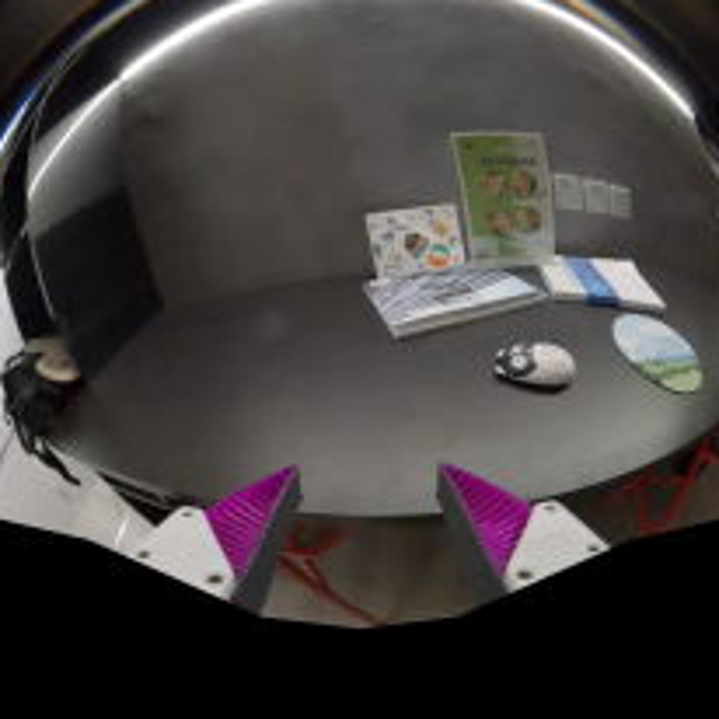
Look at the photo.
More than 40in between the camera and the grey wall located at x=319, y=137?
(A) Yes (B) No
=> B
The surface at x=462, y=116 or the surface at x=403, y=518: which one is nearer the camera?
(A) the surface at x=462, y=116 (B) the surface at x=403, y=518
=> B
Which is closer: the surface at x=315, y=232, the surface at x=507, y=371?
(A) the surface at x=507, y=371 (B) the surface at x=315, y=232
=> A
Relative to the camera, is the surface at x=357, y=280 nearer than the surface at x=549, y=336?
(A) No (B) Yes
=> A
